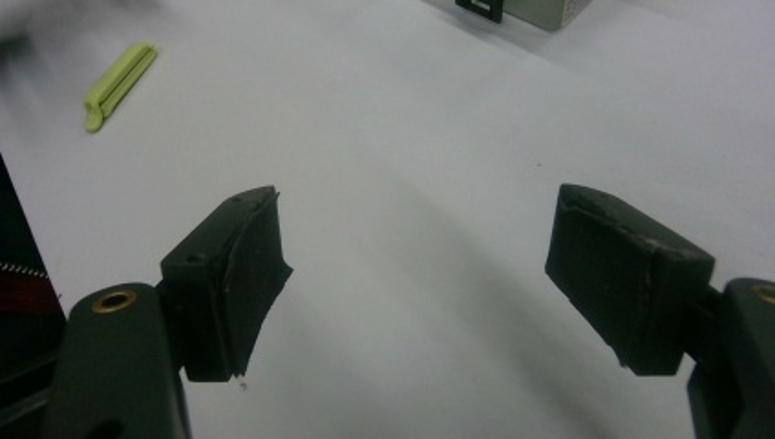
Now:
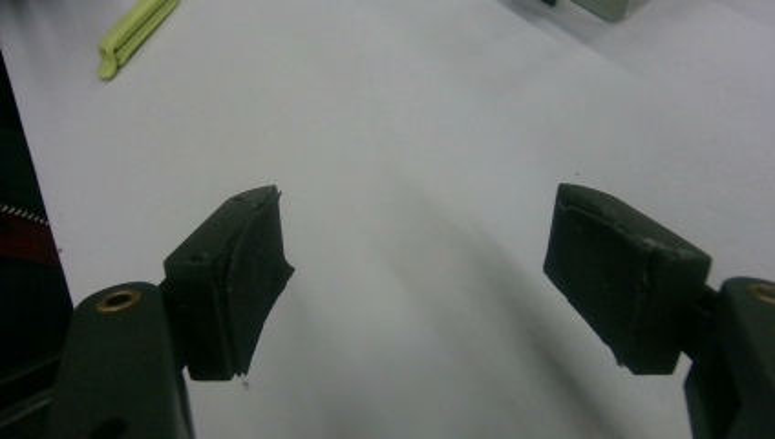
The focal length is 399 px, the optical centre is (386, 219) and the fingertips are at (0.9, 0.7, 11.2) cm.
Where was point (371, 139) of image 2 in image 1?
[352, 153]
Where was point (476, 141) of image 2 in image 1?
[448, 148]
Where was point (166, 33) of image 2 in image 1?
[147, 82]
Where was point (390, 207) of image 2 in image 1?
[380, 212]
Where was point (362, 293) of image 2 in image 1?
[362, 294]
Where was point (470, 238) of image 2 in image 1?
[459, 238]
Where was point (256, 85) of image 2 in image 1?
[238, 117]
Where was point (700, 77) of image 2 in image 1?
[636, 71]
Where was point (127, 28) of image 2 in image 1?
[109, 82]
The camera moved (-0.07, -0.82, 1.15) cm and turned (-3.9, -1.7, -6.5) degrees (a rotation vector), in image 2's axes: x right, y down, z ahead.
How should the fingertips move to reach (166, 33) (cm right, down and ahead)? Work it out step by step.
Same point in image 1: (147, 82)
Lens distortion: small
With the camera's turn undone = (147, 82) rotated by (3.9, 1.7, 6.5) degrees = (175, 27)
Disparity in x = 175 - 166 = 9 px, too small to triangulate
Estimated depth ≈ 23.2 cm
Right of the camera ≈ -13.0 cm
Down from the camera ≈ -10.9 cm
From the fingertips = (right, down, depth) - fingertips = (-13.0, -10.9, 23.2) - (0.9, 0.7, 11.2) = (-13.9, -11.6, 12.0) cm
Between the fingers? no
